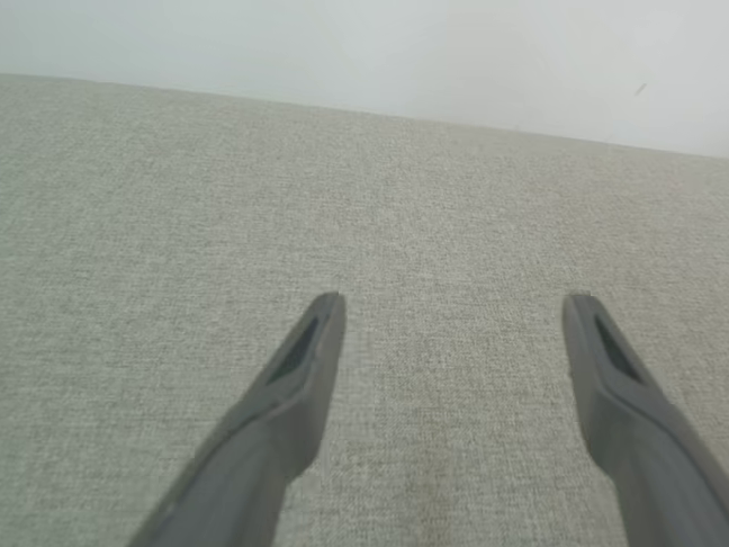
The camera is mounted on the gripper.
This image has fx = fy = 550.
(1) Work out which of the surface at (x=316, y=379) and the surface at (x=264, y=108) is closer to the camera. Return JSON.
Solution: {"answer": "surface at (x=316, y=379)"}
(2) Is the surface at (x=424, y=110) at less than 30 cm from the camera? Return JSON.
Solution: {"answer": false}
(3) What is the distance between the camera and the surface at (x=426, y=475), in centimeters? Return JSON.
Solution: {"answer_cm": 15.7}
(4) Estimate the real-world distance between the surface at (x=264, y=108) and the surface at (x=369, y=50). Report lengths in centimeters. Return JSON.
Solution: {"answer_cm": 17.8}
(5) In this picture, how far from the camera is the surface at (x=369, y=50), in centimeters? Return JSON.
Solution: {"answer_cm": 48.4}
(6) From the viewpoint of this shot, is the surface at (x=182, y=53) under 20 cm away? Return JSON.
Solution: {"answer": false}
